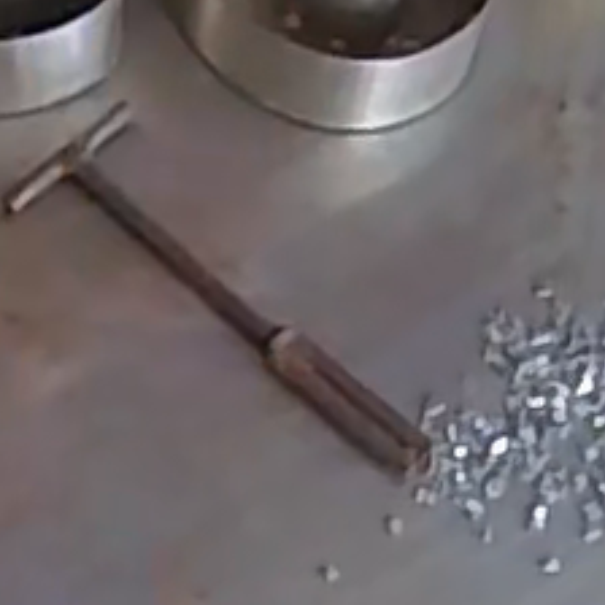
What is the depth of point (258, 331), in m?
0.721
